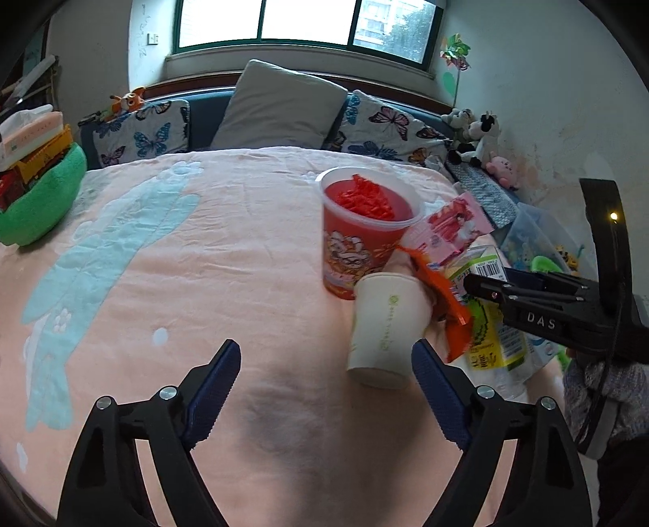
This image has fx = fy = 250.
> Could you figure out which of the white paper cup at [385, 324] and the pink blanket at [227, 258] is farther away?
pink blanket
> Which is nearer in depth, the spot at pixel [208, 88] or the spot at pixel [216, 434]?
spot at pixel [216, 434]
> How distant is the pink blanket at [227, 258] from the white paper cup at [385, 324]? In cm, please. Round it. Leave out the unit.
19
> Need the closer of the spot at pixel [140, 258] and the spot at pixel [308, 386] to the camera.
spot at pixel [308, 386]
> In this picture, how far from the camera is the spot at pixel [392, 216]? In cm, please. Round it. Leave out the unit.
20
> Estimate the distance from the camera to the spot at pixel [529, 361]. In cm, please. Round it. Leave out the unit.
15
> Along the viewing direction, how far away is the spot at pixel [514, 389]? In cm, please. Round it. Leave out the unit.
15
